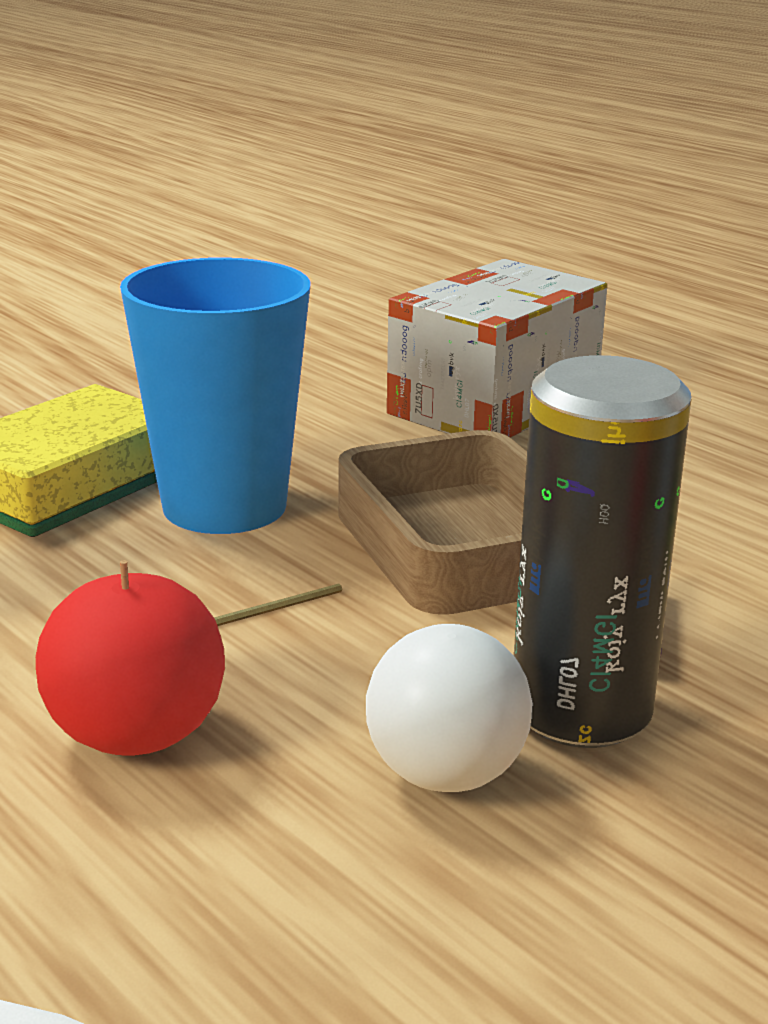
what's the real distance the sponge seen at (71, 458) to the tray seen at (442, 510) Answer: About 17.7 centimeters, straight-line.
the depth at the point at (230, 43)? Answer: Looks like 213.5 centimeters.
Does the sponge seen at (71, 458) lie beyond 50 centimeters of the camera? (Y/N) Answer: Y
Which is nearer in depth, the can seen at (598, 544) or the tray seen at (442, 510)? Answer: I'd say the can.
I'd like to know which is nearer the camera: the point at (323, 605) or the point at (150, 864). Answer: Looks like the point at (150, 864).
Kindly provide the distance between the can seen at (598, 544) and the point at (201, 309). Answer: That's roughly 28.3 centimeters.
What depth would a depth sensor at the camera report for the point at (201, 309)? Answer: It's roughly 67.0 centimeters from the lens.
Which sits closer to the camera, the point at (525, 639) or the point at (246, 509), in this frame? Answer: That would be the point at (525, 639).
